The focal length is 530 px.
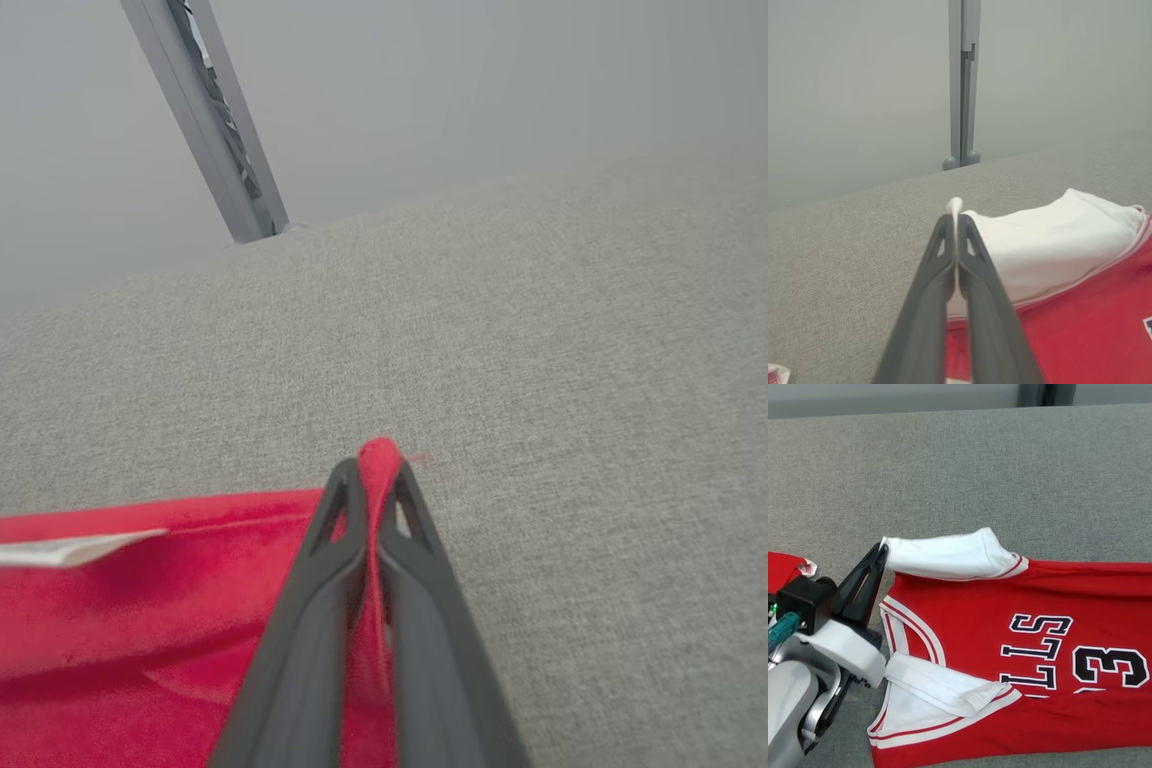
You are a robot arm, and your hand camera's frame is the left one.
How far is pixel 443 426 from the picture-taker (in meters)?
0.180

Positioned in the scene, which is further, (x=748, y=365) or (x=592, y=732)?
(x=748, y=365)

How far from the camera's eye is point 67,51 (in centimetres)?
46.2

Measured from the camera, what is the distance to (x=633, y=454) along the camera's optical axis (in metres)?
0.161

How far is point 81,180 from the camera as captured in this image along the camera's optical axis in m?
0.538

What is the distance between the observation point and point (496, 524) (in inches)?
6.00

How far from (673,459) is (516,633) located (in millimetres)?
71

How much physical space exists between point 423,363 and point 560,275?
0.251ft

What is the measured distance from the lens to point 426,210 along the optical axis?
305 mm

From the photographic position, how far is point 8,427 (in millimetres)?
229

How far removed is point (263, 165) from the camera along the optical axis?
553mm

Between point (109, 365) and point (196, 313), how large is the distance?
0.049 metres

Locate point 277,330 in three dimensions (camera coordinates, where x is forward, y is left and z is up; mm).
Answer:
(240, 49, 24)

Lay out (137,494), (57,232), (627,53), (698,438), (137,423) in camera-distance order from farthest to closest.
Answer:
(57,232), (627,53), (137,423), (137,494), (698,438)

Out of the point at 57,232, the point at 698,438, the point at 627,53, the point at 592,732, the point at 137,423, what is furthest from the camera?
the point at 57,232

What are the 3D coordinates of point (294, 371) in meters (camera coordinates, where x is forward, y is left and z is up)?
(0.216, 0.037, 0.005)

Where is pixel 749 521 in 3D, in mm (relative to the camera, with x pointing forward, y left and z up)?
(141, -97, -36)

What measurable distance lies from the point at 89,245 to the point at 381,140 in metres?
0.353

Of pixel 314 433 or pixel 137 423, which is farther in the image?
pixel 137 423

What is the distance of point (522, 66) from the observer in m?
0.504

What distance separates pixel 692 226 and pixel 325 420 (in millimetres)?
189

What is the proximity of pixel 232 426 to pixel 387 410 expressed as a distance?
6.1 cm
